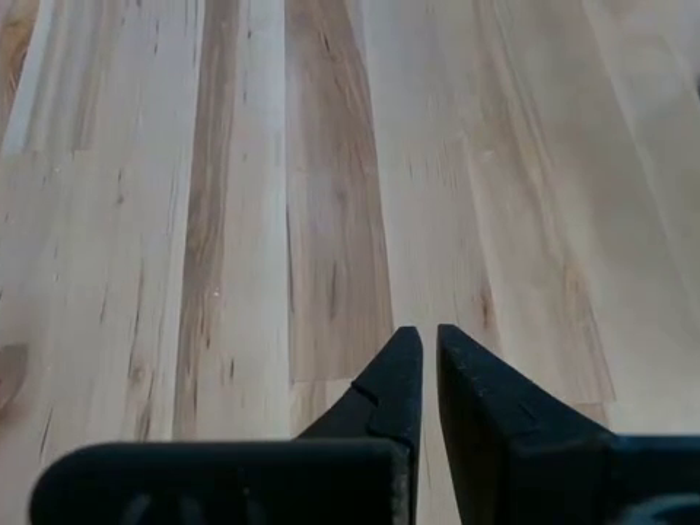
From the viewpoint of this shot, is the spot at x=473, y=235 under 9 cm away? nope
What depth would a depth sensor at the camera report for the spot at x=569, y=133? 23.9 cm
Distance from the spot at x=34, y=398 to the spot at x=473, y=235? 19.2 cm
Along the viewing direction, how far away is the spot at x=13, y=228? 21.8 cm
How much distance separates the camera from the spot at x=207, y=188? 22.6 cm
